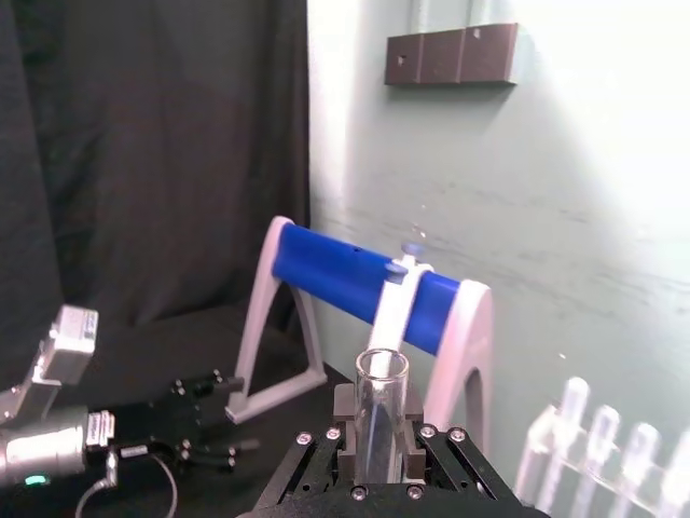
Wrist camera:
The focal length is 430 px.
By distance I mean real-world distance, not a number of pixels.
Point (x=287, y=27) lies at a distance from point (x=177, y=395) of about 69.6 centimeters.
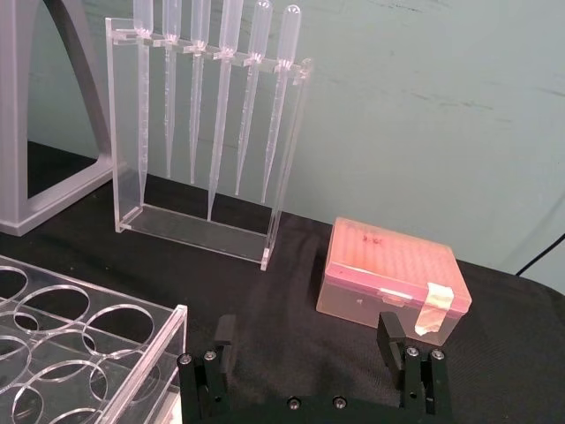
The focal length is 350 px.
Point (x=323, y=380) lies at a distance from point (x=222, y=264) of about 13.9 centimeters.
